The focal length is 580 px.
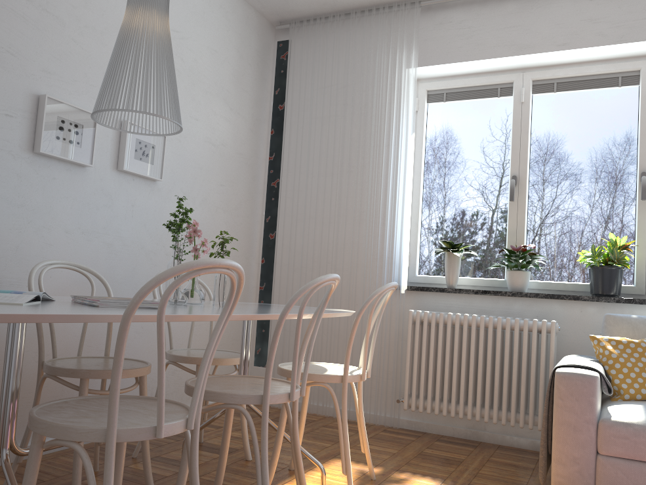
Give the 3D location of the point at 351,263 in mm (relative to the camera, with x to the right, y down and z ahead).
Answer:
(199, 145, 4008)

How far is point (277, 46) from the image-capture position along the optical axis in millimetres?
4591

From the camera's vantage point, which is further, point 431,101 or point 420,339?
point 431,101

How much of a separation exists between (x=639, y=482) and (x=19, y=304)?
2266 millimetres

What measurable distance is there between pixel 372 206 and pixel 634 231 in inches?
64.5

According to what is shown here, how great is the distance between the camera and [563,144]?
3813 mm

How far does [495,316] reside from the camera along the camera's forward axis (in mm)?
3512

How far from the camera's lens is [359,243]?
4.00m

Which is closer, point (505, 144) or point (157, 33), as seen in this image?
point (157, 33)

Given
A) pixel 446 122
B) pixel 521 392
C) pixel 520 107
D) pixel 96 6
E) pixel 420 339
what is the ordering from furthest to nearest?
pixel 446 122 > pixel 520 107 > pixel 420 339 > pixel 521 392 > pixel 96 6

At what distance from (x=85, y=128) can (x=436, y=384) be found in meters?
2.44

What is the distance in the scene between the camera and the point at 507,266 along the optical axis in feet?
11.8

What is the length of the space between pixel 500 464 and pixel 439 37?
8.99 feet

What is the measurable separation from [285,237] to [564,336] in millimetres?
1985

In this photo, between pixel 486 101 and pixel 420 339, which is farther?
pixel 486 101

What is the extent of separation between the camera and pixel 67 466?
2.60 meters

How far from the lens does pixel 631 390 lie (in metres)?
2.61

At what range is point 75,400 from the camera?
1.60 metres

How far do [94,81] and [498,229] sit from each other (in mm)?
2647

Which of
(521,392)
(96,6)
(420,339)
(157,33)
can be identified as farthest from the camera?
(420,339)

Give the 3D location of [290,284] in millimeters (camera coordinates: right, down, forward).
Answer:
(-234, 306, 4229)

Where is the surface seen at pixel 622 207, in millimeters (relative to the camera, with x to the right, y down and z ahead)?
(1861, -216, 3622)

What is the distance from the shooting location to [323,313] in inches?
82.9
